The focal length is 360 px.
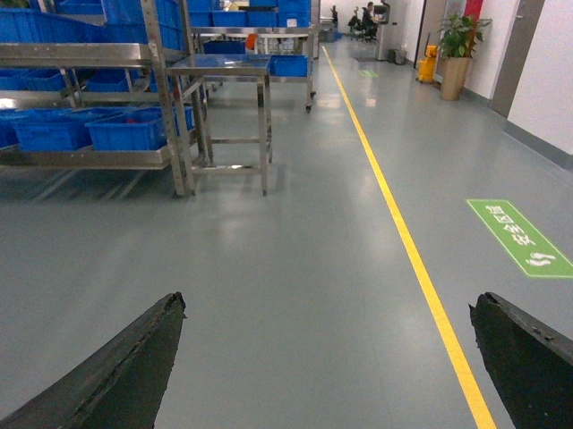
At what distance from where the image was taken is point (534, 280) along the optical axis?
1.621 metres

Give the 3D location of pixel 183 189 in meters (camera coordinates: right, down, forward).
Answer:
(-0.681, -0.213, 2.264)

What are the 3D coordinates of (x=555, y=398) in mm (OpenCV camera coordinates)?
(55, 37, 74)

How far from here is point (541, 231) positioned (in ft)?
6.537

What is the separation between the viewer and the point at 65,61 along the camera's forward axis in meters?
1.741

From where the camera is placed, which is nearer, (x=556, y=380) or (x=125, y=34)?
(x=556, y=380)

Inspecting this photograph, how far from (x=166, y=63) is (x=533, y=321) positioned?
238.5 centimetres

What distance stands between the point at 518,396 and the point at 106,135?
2235 millimetres

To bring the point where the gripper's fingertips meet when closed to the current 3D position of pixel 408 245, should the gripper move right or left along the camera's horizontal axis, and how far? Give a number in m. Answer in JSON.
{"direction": "right", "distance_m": 0.591}

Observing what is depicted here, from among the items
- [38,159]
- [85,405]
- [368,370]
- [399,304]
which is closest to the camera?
[85,405]

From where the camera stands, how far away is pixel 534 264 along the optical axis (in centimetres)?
172.1

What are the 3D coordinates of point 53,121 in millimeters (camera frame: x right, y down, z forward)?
(-1550, -663, 2322)

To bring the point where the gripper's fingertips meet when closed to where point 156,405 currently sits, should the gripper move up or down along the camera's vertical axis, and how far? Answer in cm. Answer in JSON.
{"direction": "down", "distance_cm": 2.1}

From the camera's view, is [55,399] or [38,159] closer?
[55,399]

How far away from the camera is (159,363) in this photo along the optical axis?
85 millimetres

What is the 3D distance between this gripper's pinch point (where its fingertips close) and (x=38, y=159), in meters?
2.427

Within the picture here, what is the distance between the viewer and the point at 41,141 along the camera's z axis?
2.036m

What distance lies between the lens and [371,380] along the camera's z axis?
1.182 metres

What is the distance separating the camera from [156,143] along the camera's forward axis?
2.065m

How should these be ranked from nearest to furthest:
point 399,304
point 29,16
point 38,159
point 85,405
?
point 85,405 → point 399,304 → point 29,16 → point 38,159

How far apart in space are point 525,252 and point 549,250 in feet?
0.440

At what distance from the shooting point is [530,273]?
1.659 m

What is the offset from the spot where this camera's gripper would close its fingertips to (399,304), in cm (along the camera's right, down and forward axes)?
(43.6, 31.6, 138.4)

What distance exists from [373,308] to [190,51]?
2046 mm

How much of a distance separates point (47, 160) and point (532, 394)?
2443 millimetres
